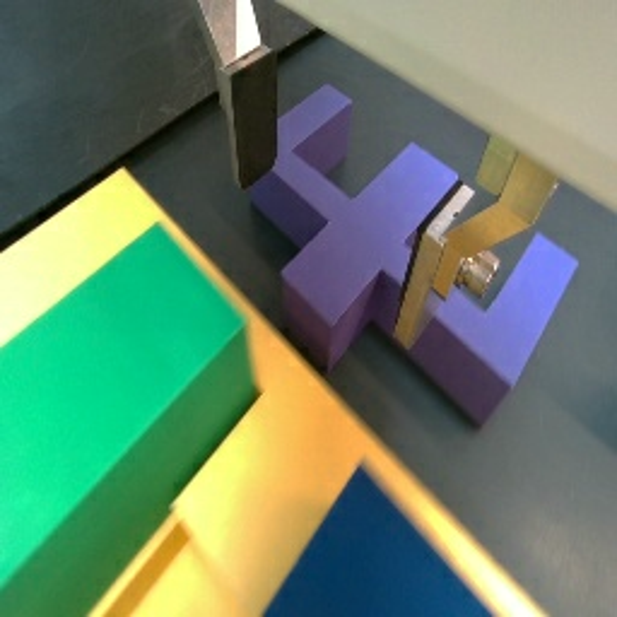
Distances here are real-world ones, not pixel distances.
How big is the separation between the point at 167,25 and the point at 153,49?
0.02 meters

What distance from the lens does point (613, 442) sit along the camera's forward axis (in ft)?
0.54

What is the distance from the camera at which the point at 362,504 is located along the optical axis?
0.07m

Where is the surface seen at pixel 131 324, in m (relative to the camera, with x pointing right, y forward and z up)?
(-0.040, 0.090, -0.002)

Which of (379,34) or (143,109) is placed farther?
(143,109)

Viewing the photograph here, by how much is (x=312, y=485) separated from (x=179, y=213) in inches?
6.41

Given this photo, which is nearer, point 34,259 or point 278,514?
point 278,514

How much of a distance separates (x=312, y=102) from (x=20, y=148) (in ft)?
0.53

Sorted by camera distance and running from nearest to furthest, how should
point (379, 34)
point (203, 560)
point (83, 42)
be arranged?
point (379, 34) → point (203, 560) → point (83, 42)

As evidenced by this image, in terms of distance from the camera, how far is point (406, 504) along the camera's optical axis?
99 mm

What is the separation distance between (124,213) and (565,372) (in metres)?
0.20

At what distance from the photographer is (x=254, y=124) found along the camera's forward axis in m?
0.15

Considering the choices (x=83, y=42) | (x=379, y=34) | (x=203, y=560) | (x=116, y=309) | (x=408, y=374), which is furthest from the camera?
(x=83, y=42)

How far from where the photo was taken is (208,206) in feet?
0.74

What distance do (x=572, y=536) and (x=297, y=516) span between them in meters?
0.12

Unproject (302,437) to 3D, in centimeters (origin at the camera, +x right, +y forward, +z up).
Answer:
(0.0, 10.6, -2.7)

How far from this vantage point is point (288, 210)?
0.20 metres

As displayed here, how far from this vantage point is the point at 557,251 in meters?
0.17

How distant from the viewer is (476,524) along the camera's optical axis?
0.487 ft

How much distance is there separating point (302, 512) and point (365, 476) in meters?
0.03

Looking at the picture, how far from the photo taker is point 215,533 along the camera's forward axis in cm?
9.5

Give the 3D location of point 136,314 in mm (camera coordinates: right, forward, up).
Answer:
(-40, 91, -1)

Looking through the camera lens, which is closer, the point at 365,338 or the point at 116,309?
the point at 116,309
